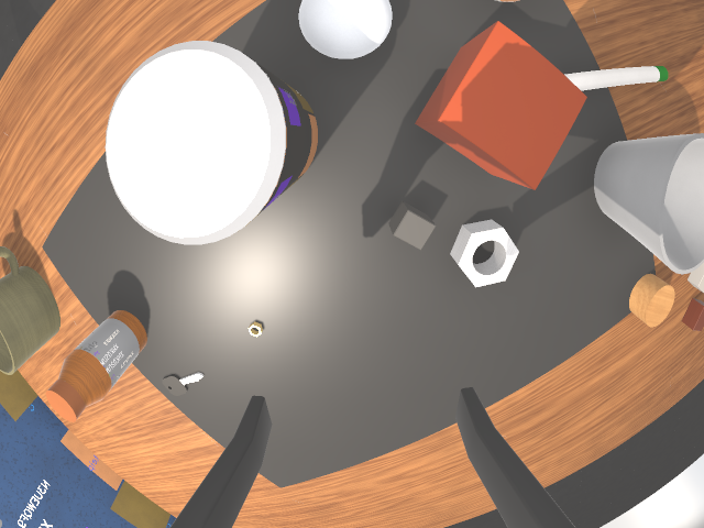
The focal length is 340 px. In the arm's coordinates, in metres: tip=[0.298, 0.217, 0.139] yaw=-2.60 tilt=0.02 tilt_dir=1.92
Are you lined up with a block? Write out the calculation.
Block: at (411, 226)
Going straight down, the gripper lands at: (359, 292)
Error right in the image: about 0.032 m
Error up in the image: about 0.057 m
Image right, in the arm's axes = (cos(yaw), sin(yaw)) = (cos(-2.60), sin(-2.60)) = (-0.857, -0.516)
Image up, in the arm's axes = (-sin(yaw), cos(yaw)) = (0.516, -0.857)
Move = error right * image right + error up * image up = 0.032 * (-0.857, -0.516) + 0.057 * (0.516, -0.857) = (0.002, -0.065) m
Goal = tip + move = (0.298, 0.217) + (0.002, -0.065) = (0.300, 0.152) m
Length of the move = sqrt(0.002^2 + (-0.065)^2) = 0.065 m
Lined up (within 0.02 m)? 0.065 >= 0.02, so no
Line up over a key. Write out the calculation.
Key: at (179, 383)
Going straight down, the gripper lands at: (359, 292)
Error right in the image: about -0.172 m
Error up in the image: about -0.089 m
Image right, in the arm's axes = (cos(yaw), sin(yaw)) = (cos(-2.60), sin(-2.60)) = (-0.857, -0.516)
Image up, in the arm's axes = (-sin(yaw), cos(yaw)) = (0.516, -0.857)
Move = error right * image right + error up * image up = -0.172 * (-0.857, -0.516) + (-0.089) * (0.516, -0.857) = (0.101, 0.165) m
Goal = tip + move = (0.298, 0.217) + (0.101, 0.165) = (0.399, 0.382) m
Length of the move = sqrt(0.101^2 + 0.165^2) = 0.193 m
Already lined up (within 0.02 m)? 0.193 >= 0.02, so no
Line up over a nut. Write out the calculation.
Nut: at (253, 331)
Going straight down, the gripper lands at: (359, 292)
Error right in the image: about -0.083 m
Error up in the image: about -0.029 m
Image right, in the arm's axes = (cos(yaw), sin(yaw)) = (cos(-2.60), sin(-2.60)) = (-0.857, -0.516)
Image up, in the arm's axes = (-sin(yaw), cos(yaw)) = (0.516, -0.857)
Move = error right * image right + error up * image up = -0.083 * (-0.857, -0.516) + (-0.029) * (0.516, -0.857) = (0.056, 0.068) m
Goal = tip + move = (0.298, 0.217) + (0.056, 0.068) = (0.354, 0.285) m
Length of the move = sqrt(0.056^2 + 0.068^2) = 0.088 m
Already lined up (within 0.02 m)? 0.088 >= 0.02, so no
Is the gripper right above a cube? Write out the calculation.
Cube: at (504, 107)
Going straight down, the gripper lands at: (359, 292)
Error right in the image: about 0.072 m
Error up in the image: about 0.124 m
Image right, in the arm's axes = (cos(yaw), sin(yaw)) = (cos(-2.60), sin(-2.60)) = (-0.857, -0.516)
Image up, in the arm's axes = (-sin(yaw), cos(yaw)) = (0.516, -0.857)
Move = error right * image right + error up * image up = 0.072 * (-0.857, -0.516) + 0.124 * (0.516, -0.857) = (0.002, -0.143) m
Goal = tip + move = (0.298, 0.217) + (0.002, -0.143) = (0.300, 0.074) m
Length of the move = sqrt(0.002^2 + (-0.143)^2) = 0.143 m
Lined up (within 0.02 m)? 0.143 >= 0.02, so no
